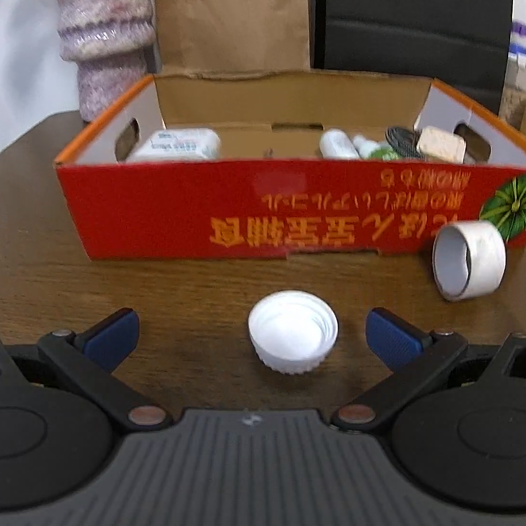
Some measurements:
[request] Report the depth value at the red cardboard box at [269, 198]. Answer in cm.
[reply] The depth is 19.2 cm.
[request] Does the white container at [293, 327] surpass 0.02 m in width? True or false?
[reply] True.
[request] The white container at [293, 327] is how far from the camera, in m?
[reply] The depth is 0.160 m.
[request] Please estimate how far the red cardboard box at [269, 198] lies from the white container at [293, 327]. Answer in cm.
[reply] I'd say 7.0 cm.
